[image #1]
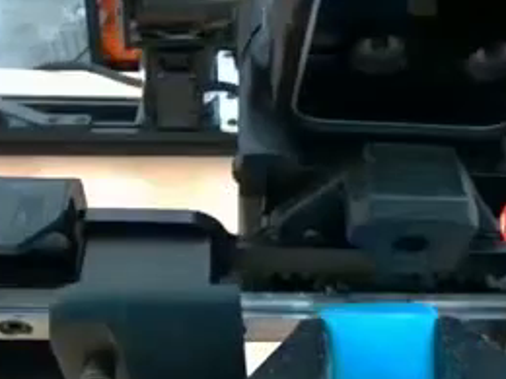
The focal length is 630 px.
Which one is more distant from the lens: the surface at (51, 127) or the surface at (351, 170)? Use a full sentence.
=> Seen from the camera, of the surface at (51, 127) and the surface at (351, 170) the further one is the surface at (51, 127).
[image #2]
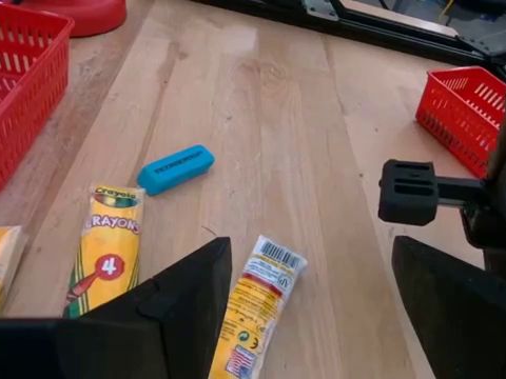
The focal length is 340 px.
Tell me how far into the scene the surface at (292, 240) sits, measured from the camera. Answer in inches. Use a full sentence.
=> The surface at (292, 240) lies at roughly 9.8 in from the camera.
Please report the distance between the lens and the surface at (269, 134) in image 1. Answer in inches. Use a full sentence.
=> The distance between the lens and the surface at (269, 134) in image 1 is 4.8 in.
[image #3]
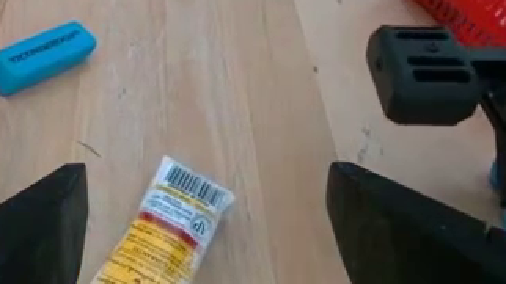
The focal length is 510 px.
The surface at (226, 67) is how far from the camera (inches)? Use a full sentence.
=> The camera is separated from the surface at (226, 67) by 11.7 in.
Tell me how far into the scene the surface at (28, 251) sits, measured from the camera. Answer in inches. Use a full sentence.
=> The surface at (28, 251) is at a depth of 2.7 in.
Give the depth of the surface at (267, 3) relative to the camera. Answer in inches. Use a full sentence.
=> From the viewpoint of this photo, the surface at (267, 3) is 13.8 in away.
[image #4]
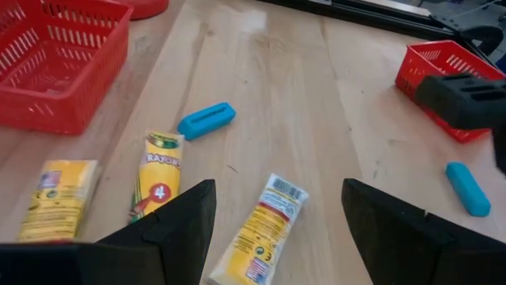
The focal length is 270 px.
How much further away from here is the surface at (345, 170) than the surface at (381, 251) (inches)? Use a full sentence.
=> Seen from the camera, the surface at (345, 170) lies further off than the surface at (381, 251) by about 7.4 in.
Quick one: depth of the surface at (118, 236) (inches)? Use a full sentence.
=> The camera depth at the surface at (118, 236) is 2.4 in.
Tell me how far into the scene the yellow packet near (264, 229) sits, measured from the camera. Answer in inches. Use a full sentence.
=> The camera depth at the yellow packet near (264, 229) is 7.5 in.
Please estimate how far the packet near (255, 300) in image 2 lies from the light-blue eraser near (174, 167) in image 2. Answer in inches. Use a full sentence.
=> The packet near (255, 300) in image 2 and the light-blue eraser near (174, 167) in image 2 are 4.7 in apart.
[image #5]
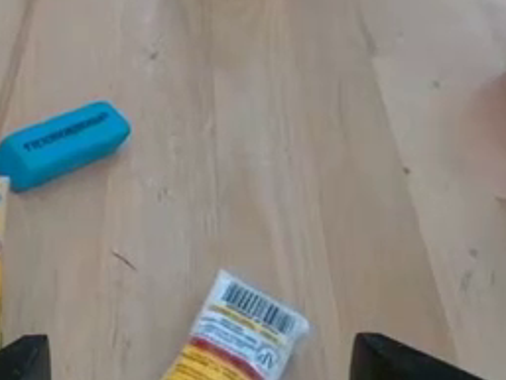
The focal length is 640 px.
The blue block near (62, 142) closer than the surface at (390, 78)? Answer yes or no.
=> Yes
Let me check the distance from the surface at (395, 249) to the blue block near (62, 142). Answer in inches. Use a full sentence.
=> The actual distance between the surface at (395, 249) and the blue block near (62, 142) is close to 5.8 in.
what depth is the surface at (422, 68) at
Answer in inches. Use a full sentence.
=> The z-distance from the camera to the surface at (422, 68) is 15.6 in.
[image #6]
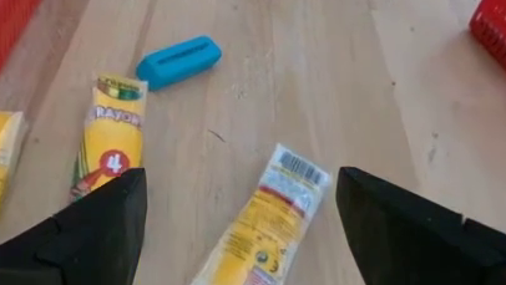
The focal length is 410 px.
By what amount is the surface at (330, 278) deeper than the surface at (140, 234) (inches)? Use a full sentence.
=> In this image, the surface at (330, 278) is behind the surface at (140, 234) by roughly 4.6 in.
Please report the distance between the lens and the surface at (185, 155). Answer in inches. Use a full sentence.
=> The depth of the surface at (185, 155) is 9.0 in.
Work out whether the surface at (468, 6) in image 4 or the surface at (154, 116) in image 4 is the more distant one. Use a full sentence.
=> For the surface at (468, 6) in image 4 versus the surface at (154, 116) in image 4, the deeper object is the surface at (468, 6) in image 4.
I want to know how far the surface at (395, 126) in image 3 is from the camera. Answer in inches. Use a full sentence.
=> Along the camera's viewing axis, the surface at (395, 126) in image 3 is 12.5 in out.
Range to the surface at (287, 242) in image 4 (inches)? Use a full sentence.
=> In camera coordinates, the surface at (287, 242) in image 4 has a depth of 8.2 in.
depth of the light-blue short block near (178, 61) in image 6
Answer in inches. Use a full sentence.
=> The camera is separated from the light-blue short block near (178, 61) in image 6 by 10.0 in.
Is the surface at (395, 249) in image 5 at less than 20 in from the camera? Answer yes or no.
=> Yes
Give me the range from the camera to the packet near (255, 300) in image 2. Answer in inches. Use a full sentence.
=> The range from the camera to the packet near (255, 300) in image 2 is 7.6 in.
